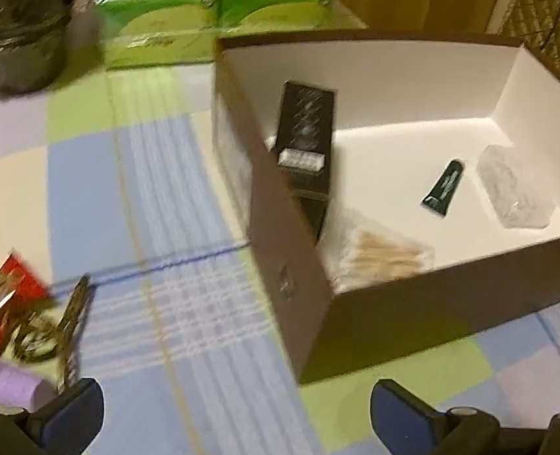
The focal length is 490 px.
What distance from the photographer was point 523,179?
43.6 centimetres

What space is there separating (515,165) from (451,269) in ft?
0.879

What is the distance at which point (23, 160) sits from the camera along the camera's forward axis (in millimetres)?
413

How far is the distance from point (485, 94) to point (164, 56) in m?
0.359

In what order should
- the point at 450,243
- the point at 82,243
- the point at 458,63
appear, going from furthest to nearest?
the point at 458,63, the point at 450,243, the point at 82,243

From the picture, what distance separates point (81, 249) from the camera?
1.178 ft

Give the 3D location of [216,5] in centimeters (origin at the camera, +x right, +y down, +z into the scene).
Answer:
(-6.3, -23.6, 47.8)

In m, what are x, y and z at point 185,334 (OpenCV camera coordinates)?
(-0.065, 0.074, 0.327)

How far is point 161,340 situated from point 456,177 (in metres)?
0.306

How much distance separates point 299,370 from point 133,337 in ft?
0.383

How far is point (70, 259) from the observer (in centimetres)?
35.3

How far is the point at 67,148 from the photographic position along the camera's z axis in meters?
0.427

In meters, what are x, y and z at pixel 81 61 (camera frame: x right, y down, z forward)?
(-0.229, -0.201, 0.520)

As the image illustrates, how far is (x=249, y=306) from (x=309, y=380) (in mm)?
72

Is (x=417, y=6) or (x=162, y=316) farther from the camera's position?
(x=417, y=6)

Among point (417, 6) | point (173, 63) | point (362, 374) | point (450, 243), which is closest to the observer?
point (362, 374)

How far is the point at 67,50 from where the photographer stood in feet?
1.738

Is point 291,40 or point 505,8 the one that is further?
point 505,8

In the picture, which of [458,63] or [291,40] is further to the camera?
[458,63]

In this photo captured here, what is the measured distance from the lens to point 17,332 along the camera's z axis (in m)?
0.305

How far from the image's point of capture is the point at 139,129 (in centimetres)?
45.2

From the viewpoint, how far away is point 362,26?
643 mm

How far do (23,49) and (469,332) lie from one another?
1.575 feet
